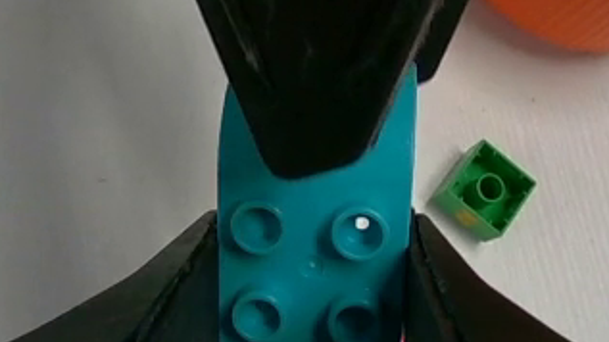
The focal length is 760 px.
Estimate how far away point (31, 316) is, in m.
0.296
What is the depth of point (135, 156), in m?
0.322
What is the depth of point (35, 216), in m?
0.306
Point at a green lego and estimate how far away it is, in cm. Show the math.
Pixel: (487, 189)
Edges: (460, 224), (510, 161)
Size in pixels = √((510 − 460)² + (224 − 161)²) = 80 px
Real size ≈ 3.6 cm
Depth = focal length × real size ÷ size in pixels = 760 × 3.6 ÷ 80 = 34.2 cm
